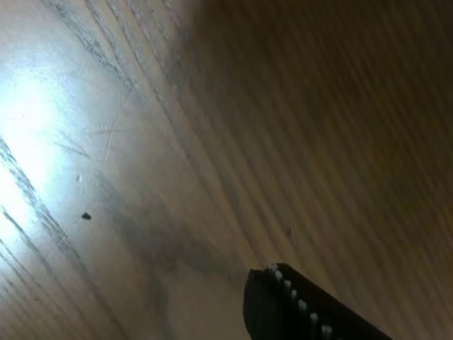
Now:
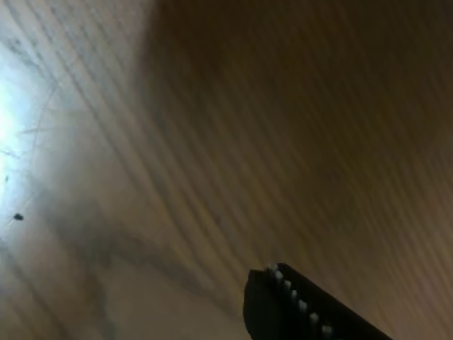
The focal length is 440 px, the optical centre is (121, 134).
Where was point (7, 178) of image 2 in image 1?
[78, 177]
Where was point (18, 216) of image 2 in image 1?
[86, 215]
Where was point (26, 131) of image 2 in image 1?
[99, 131]
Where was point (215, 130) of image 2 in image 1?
[291, 138]
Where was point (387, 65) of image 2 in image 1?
out of view
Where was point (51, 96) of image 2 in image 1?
[127, 98]
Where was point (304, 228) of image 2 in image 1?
[380, 245]
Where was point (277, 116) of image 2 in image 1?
[358, 127]
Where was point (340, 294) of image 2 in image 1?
[417, 318]
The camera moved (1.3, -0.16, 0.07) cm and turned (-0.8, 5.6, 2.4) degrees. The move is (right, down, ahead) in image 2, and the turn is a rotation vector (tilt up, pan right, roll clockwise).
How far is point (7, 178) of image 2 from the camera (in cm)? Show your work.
In image 1: (78, 177)
Lens distortion: small
Without the rotation = (78, 177) rotated by (0.8, -5.6, -2.4) degrees = (36, 174)
Disparity in x = 36 - 7 = 29 px
Pixels from centre = 36 - 121 = -85 px
Depth = (focal length · move right - pixels from centre · move ahead) / disparity = (440 · 1.3 - (-85) · 0.07) / 29 = (572 - (-5.95)) / 29 = 577.95 / 29 = 19.9 cm
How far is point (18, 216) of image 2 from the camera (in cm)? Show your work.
In image 1: (86, 215)
Lens distortion: small
Without the rotation = (86, 215) rotated by (0.8, -5.6, -2.4) degrees = (46, 212)
Disparity in x = 46 - 18 = 28 px
Pixels from centre = 46 - 121 = -75 px
Depth = (focal length · move right - pixels from centre · move ahead) / disparity = (440 · 1.3 - (-75) · 0.07) / 28 = (572 - (-5.25)) / 28 = 577.25 / 28 = 20.6 cm
